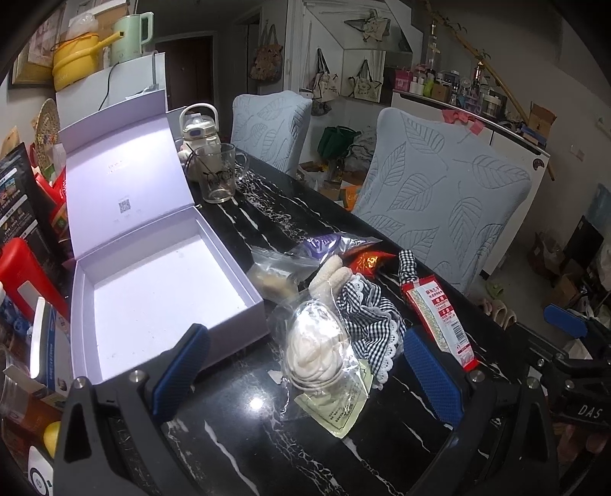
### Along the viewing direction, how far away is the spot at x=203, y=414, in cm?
17.3 cm

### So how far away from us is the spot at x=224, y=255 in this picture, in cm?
27.6 cm

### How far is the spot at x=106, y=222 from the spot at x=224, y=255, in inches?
8.3 in

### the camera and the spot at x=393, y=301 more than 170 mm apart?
Yes

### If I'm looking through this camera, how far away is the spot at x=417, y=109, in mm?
1238 mm

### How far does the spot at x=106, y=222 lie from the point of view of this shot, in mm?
260 mm

